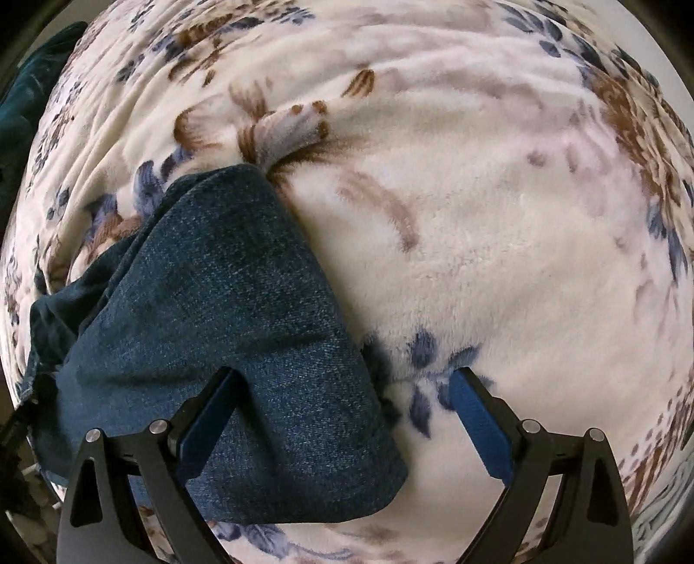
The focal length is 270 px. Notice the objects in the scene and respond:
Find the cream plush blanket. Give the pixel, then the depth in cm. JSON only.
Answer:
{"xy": [498, 239], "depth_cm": 11.0}

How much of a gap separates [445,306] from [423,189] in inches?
2.17

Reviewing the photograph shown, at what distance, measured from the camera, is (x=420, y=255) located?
0.382 ft

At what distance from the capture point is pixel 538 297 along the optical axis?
0.11m

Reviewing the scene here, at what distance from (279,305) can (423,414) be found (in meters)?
0.09

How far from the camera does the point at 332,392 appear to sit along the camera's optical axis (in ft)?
0.34

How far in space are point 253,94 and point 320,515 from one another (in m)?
0.25

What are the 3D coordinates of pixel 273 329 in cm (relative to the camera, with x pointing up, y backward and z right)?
(-1.5, -10.9, -2.9)

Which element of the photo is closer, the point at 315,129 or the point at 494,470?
the point at 494,470

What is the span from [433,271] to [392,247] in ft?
0.07

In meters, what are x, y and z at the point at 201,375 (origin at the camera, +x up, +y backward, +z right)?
(-0.041, -0.117, -0.072)

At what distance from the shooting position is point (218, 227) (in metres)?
0.11

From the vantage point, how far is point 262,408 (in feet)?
0.36

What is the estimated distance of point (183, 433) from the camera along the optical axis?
65 mm

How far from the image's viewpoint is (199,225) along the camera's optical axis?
0.11 meters

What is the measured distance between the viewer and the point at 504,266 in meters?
0.11
